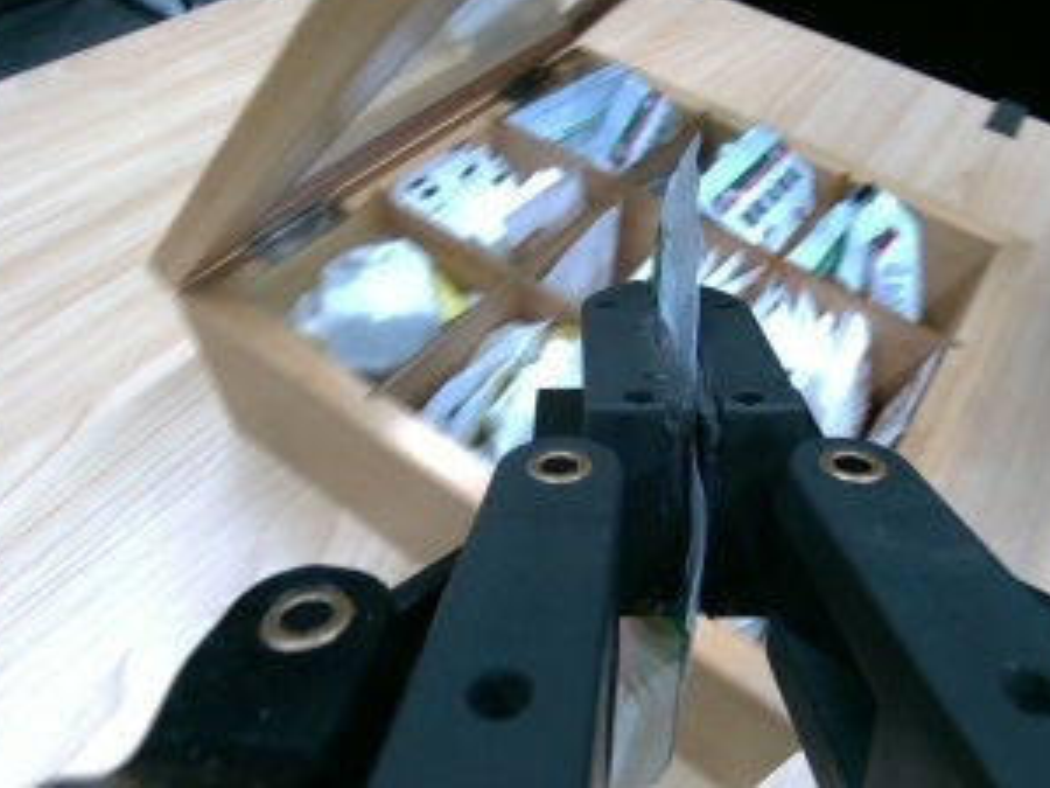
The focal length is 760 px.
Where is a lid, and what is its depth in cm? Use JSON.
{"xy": [355, 61], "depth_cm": 16.2}
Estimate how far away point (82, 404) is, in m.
0.299
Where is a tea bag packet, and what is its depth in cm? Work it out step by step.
Position in the image: (757, 194)
Edges: (717, 154), (800, 223)
Span in the image = √((800 − 717)² + (223 − 154)²) = 108 px
Actual span ≈ 4.6 cm
Depth = focal length × actual span ÷ span in the image = 760 × 4.6 ÷ 108 = 32.4 cm
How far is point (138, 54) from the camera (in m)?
0.465
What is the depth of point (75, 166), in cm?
39.0
